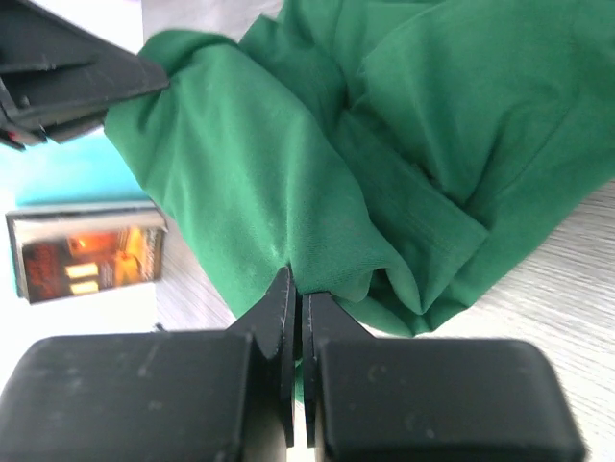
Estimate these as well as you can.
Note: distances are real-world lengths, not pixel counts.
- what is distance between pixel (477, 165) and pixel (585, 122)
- Approximately 47 mm
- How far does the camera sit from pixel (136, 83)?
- Approximately 212 mm
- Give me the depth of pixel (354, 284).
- Approximately 130 mm
